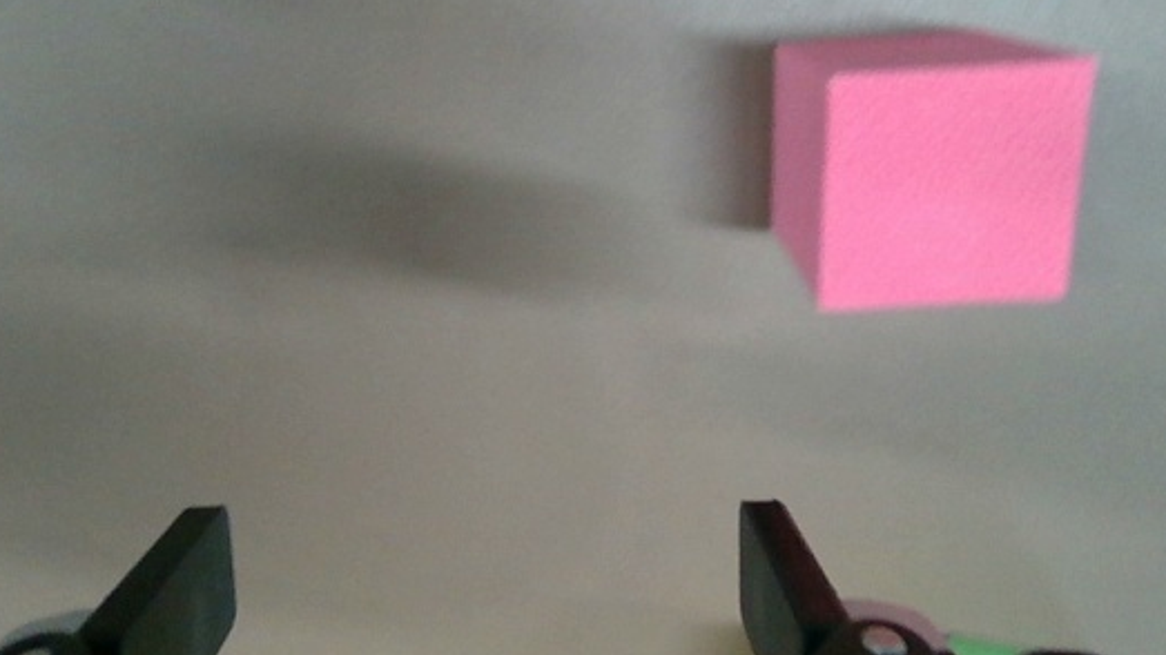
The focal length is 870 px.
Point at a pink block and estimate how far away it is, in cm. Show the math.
Position in the image: (928, 150)
Edge pixels: (774, 169), (1080, 169)
Span in pixels = 1080 - 774 = 306 px
Physical span ~ 7.5 cm
Distance from the camera = focal length * physical span / span in pixels = 870 * 7.5 / 306 = 21.3 cm
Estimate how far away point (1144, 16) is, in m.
0.243
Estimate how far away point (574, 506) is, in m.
0.300
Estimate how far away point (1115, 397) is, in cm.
28.0
